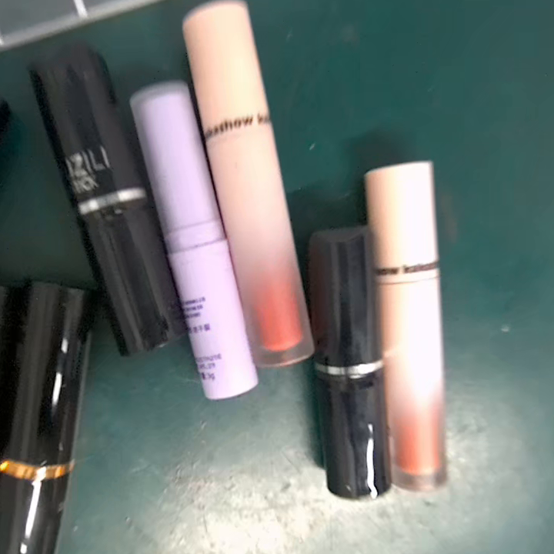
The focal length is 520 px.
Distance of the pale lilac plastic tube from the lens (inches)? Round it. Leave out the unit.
6

